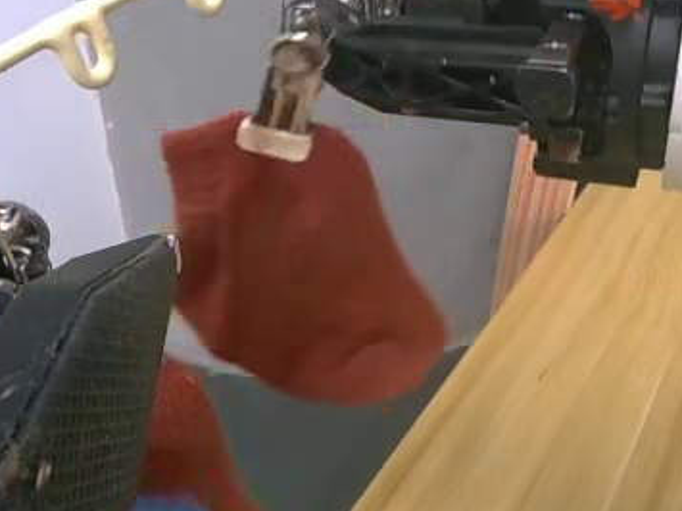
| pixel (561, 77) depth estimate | 6.3 inches |
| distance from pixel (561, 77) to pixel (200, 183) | 4.1 inches |
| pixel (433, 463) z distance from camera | 14.4 inches |
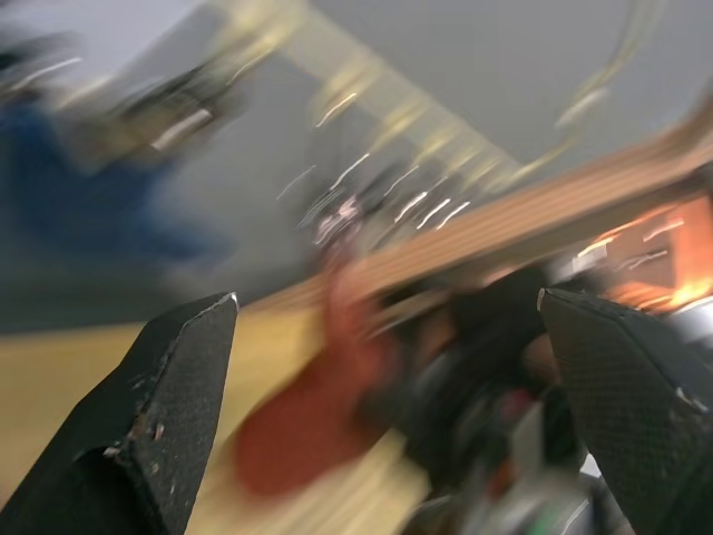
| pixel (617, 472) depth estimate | 3.0 inches |
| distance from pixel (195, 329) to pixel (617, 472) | 3.1 inches |
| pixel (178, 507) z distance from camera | 2.8 inches |
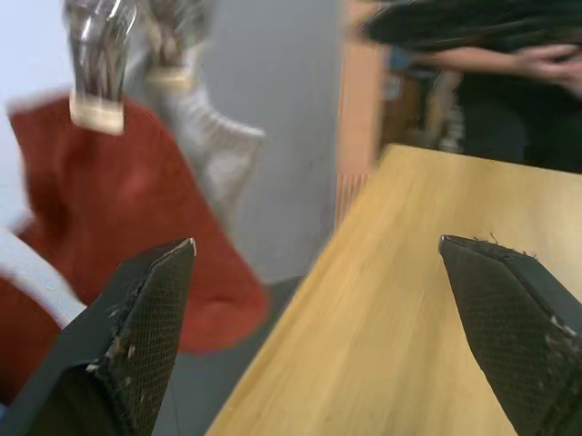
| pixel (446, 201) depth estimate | 16.0 inches |
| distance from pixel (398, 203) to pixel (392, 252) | 3.3 inches |
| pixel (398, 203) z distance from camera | 15.9 inches |
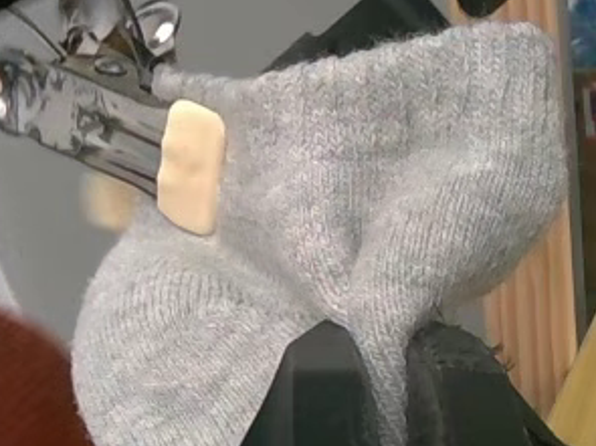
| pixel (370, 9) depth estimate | 5.7 inches |
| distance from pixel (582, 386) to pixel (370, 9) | 12.0 inches |
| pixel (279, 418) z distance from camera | 2.9 inches |
